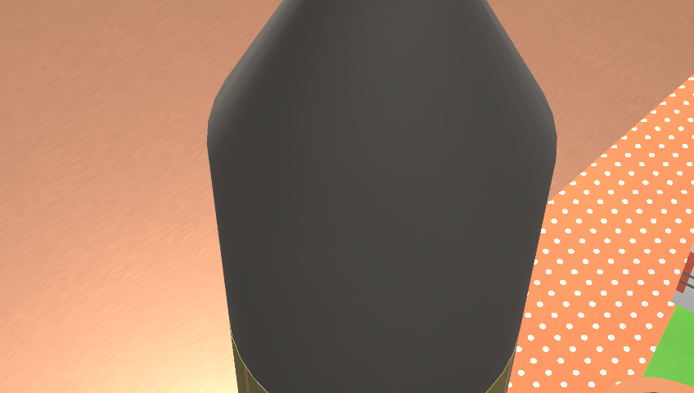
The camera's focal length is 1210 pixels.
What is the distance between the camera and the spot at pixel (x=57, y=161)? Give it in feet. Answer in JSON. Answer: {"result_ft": 4.7}
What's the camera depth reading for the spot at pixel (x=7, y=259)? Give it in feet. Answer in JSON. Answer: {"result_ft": 4.4}
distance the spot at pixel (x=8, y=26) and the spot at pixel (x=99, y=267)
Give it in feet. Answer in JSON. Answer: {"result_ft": 1.4}
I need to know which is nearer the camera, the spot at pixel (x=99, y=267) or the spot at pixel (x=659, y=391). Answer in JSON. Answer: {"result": "spot at pixel (x=659, y=391)"}
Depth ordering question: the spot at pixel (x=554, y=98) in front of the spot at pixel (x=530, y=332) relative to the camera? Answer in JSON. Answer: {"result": false}
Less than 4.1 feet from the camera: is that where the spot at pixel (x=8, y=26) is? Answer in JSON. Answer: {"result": false}
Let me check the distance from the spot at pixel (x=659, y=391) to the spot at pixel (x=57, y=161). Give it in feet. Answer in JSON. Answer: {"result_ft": 3.4}
